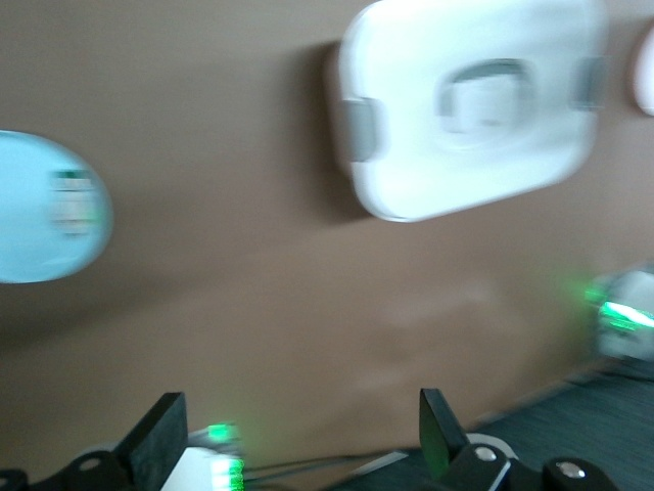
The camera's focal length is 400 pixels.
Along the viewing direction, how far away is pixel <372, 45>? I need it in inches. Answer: Maybe 15.7 in.
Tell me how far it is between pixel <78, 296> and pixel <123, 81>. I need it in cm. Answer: roughly 29.0 cm
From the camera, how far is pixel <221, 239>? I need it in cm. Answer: Pixel <221, 239> sits about 57.6 cm away.
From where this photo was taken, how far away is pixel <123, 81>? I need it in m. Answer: About 0.470 m from the camera.
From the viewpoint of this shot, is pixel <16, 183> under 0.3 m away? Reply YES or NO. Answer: NO
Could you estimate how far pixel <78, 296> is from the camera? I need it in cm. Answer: 53.7 cm.
